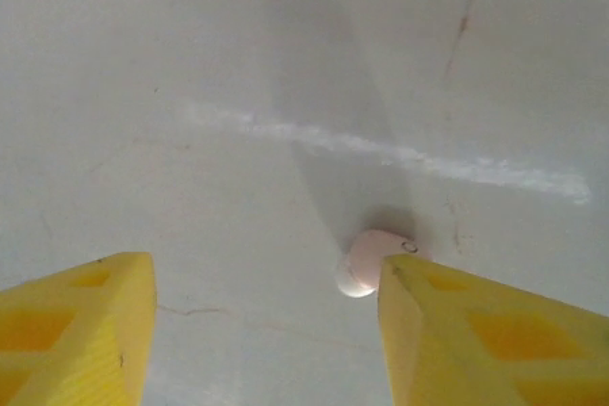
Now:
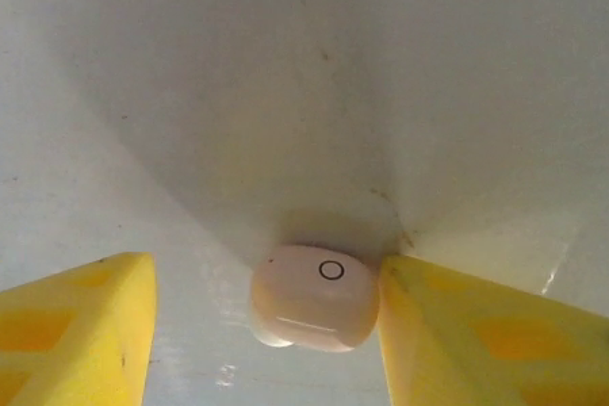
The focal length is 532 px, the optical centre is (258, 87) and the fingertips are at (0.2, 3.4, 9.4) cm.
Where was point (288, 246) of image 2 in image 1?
[368, 229]
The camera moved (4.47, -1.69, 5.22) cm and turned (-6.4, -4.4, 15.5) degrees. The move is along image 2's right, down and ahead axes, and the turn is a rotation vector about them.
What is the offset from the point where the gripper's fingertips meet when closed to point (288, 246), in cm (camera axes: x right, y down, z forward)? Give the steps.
In image 1: (368, 229)
Lens distortion: small
Corrected for the turn = (368, 229) rotated by (6.4, 4.4, -15.5) degrees = (435, 130)
Disparity in x = 435 − 288 = 147 px
Pixels from centre = 435 − 258 = 177 px
Depth = (focal length × move right − pixels from centre × move ahead) / disparity = (532 × 4.47 − 177 × 5.22) / 147 = (2378.04 − 923.94) / 147 = 1454.1 / 147 = 9.9 cm
Right of the camera = (x − centre x) × depth / focal length = (288 − 258) × 9.9 / 532 = 0.6 cm
Down from the camera = (y − centre y) × depth / focal length = (246 − 87) × 9.9 / 532 = 3.0 cm
Offset = (right, down, depth) − fingertips = (0.6, 3.0, 9.9) − (0.2, 3.4, 9.4) = (0.4, -0.4, 0.5) cm
Between the fingers? maybe
